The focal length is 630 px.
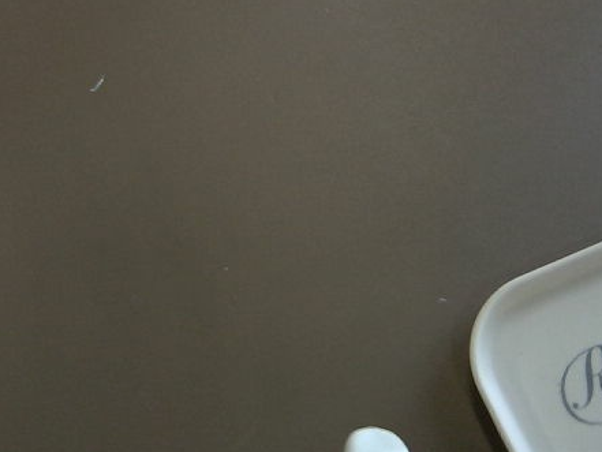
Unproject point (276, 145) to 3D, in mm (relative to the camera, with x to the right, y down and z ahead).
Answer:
(-12, -39, 305)

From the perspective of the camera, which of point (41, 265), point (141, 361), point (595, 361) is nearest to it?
point (595, 361)

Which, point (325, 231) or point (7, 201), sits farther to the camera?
point (7, 201)

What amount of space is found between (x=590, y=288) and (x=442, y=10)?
0.508 feet

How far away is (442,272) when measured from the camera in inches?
10.65

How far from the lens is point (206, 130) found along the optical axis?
0.314 m

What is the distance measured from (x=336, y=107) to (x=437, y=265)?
0.304 feet

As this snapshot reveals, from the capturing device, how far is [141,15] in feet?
1.130

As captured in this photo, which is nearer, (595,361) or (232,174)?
(595,361)

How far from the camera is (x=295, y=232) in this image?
11.33 inches

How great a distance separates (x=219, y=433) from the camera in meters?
0.263

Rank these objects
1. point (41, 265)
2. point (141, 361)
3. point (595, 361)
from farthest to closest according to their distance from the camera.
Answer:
point (41, 265)
point (141, 361)
point (595, 361)

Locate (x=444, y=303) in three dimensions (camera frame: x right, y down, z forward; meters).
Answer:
(0.061, 0.033, 0.266)

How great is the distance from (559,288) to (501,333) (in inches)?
1.21

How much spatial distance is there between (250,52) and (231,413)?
0.178 metres

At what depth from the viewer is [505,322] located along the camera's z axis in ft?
0.833

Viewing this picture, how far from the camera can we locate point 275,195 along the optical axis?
29.6 cm

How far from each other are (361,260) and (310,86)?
0.093 meters

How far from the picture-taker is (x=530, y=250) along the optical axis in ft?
0.877

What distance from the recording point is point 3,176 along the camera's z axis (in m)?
0.323

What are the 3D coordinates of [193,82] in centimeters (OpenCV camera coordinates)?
(-5.5, -7.3, 32.4)

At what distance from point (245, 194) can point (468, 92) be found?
0.384ft
